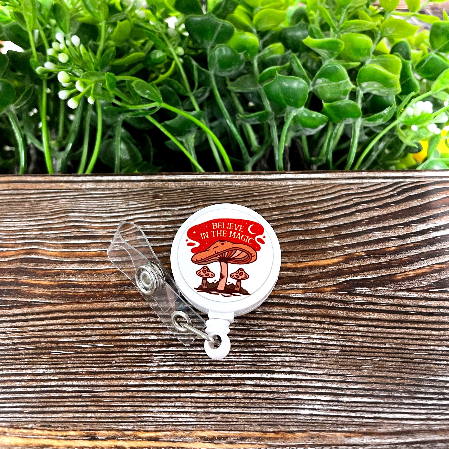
From the clear plastic strap clip @ <154, 282> to the white badge reel @ <204, 271> it is 1.6 centimeters.
From the look of it, the plant stem @ <228, 118> is 17.0 centimeters from the camera.
The distance from the camera to the spot at pixel <122, 364> is 13.4 centimeters.
From where the picture was taken, the clear plastic strap clip is about 13.7 centimeters away.
